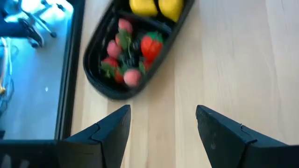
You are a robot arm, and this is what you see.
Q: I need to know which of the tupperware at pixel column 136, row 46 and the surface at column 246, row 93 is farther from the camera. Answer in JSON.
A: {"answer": "tupperware at pixel column 136, row 46"}
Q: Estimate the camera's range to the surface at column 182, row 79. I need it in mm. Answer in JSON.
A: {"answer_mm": 258}
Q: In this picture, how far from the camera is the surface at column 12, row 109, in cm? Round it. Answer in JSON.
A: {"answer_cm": 203}
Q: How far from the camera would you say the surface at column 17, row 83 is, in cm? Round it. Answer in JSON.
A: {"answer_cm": 211}
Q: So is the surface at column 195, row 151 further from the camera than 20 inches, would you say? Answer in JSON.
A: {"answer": false}
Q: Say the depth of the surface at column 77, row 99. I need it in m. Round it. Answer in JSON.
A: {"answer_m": 0.35}
